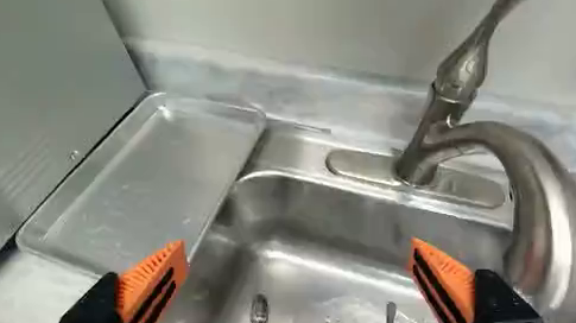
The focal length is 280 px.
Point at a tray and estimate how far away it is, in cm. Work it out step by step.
Location: (151, 187)
Edge pixels: (83, 266), (232, 105)
Size in the image = √((232 - 83)² + (266 - 105)²) = 219 px
Physical size ≈ 32.2 cm
Distance = focal length × physical size / size in the image = 280 × 32.2 / 219 = 41.2 cm
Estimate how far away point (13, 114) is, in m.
0.32
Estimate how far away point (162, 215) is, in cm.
39.6
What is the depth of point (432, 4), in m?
0.34
